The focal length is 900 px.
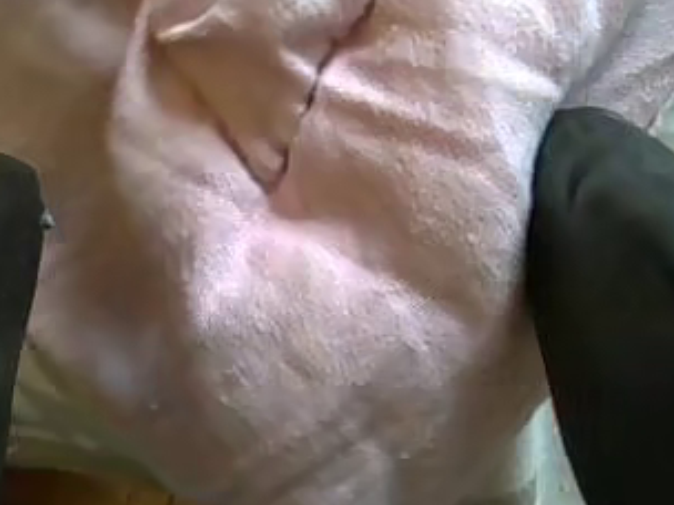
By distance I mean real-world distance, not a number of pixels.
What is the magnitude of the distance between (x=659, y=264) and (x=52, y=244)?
68mm

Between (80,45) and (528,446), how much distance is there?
0.073 metres

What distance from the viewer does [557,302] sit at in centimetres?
9.1

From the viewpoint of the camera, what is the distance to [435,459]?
100 mm

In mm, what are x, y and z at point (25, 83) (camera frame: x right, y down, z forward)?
(-37, -20, 102)

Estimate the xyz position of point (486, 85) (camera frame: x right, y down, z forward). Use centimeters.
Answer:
(1.5, -1.7, 9.0)

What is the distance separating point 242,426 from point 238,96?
35mm

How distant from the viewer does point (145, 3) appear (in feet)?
0.314

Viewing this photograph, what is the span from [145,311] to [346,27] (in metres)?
0.038

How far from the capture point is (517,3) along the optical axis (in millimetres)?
91

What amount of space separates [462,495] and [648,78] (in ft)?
0.182

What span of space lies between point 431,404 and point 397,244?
0.018m

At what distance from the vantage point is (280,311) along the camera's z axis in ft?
0.301

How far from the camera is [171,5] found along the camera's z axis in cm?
9.3

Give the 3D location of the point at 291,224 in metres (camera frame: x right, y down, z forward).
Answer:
(-0.005, -0.003, 0.096)

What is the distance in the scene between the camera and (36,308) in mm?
105

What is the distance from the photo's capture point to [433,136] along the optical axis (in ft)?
0.296

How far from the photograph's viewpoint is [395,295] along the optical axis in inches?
3.66
